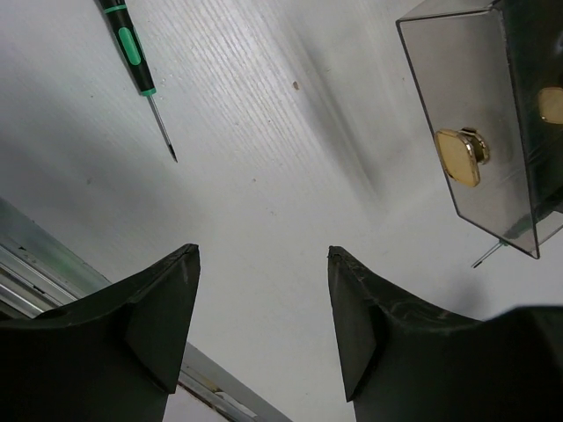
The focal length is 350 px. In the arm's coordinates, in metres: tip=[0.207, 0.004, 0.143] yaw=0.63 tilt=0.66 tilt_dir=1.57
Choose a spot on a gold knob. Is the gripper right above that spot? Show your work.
Gold knob: pixel (460, 156)
Where the gripper would land: (197, 179)
Gap right in the picture ~ 0.126 m
Gap up in the picture ~ 0.030 m
Picture right, in the arm's axes = (cos(yaw), sin(yaw)) = (cos(0.63), sin(0.63)) = (0.808, 0.589)
Picture up, in the arm's axes = (-sin(yaw), cos(yaw)) = (-0.589, 0.808)
Move = gap right * picture right + gap up * picture up = 0.126 * (0.808, 0.589) + 0.030 * (-0.589, 0.808) = (0.084, 0.098) m
New position = tip + move = (0.207, 0.004) + (0.084, 0.098) = (0.291, 0.102) m
Length of the move = sqrt(0.084**2 + 0.098**2) = 0.129 m
Lined up (within 0.02 m)? 0.129 >= 0.02, so no
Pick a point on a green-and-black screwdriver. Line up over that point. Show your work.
Green-and-black screwdriver: pixel (132, 46)
Where the gripper would land: (197, 179)
Gap right in the picture ~ -0.035 m
Gap up in the picture ~ 0.090 m
Picture right, in the arm's axes = (cos(yaw), sin(yaw)) = (cos(0.63), sin(0.63)) = (0.808, 0.589)
Picture up, in the arm's axes = (-sin(yaw), cos(yaw)) = (-0.589, 0.808)
Move = gap right * picture right + gap up * picture up = -0.035 * (0.808, 0.589) + 0.090 * (-0.589, 0.808) = (-0.081, 0.052) m
New position = tip + move = (0.207, 0.004) + (-0.081, 0.052) = (0.126, 0.056) m
Length of the move = sqrt((-0.081)**2 + 0.052**2) = 0.096 m
Lined up before moving (within 0.02 m)? 0.096 >= 0.02, so no
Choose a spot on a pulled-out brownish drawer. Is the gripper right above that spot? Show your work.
Pulled-out brownish drawer: pixel (475, 97)
Where the gripper would land: (197, 179)
Gap right in the picture ~ 0.119 m
Gap up in the picture ~ 0.062 m
Picture right, in the arm's axes = (cos(yaw), sin(yaw)) = (cos(0.63), sin(0.63)) = (0.808, 0.589)
Picture up, in the arm's axes = (-sin(yaw), cos(yaw)) = (-0.589, 0.808)
Move = gap right * picture right + gap up * picture up = 0.119 * (0.808, 0.589) + 0.062 * (-0.589, 0.808) = (0.060, 0.120) m
New position = tip + move = (0.207, 0.004) + (0.060, 0.120) = (0.267, 0.124) m
Length of the move = sqrt(0.060**2 + 0.120**2) = 0.134 m
Lined up (within 0.02 m)? 0.134 >= 0.02, so no
